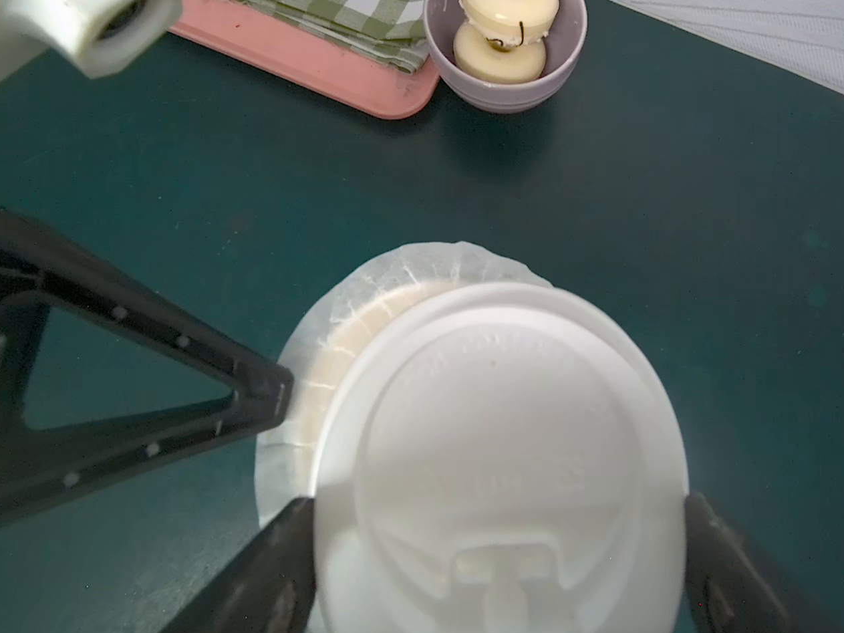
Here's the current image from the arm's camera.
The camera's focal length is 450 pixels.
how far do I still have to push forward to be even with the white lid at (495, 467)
1.0 centimeters.
